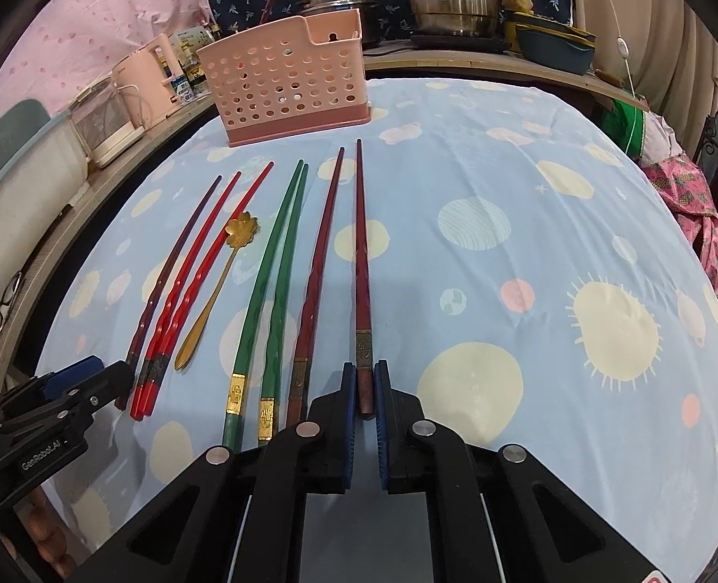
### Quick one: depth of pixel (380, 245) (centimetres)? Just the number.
17.0

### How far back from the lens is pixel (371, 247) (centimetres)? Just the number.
17.0

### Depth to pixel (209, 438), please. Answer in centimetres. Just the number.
11.7

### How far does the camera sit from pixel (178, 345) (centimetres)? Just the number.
15.2

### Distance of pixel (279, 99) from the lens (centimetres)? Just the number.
27.4

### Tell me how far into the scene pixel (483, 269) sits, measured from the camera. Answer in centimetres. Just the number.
14.8

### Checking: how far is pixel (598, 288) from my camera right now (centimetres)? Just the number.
12.7

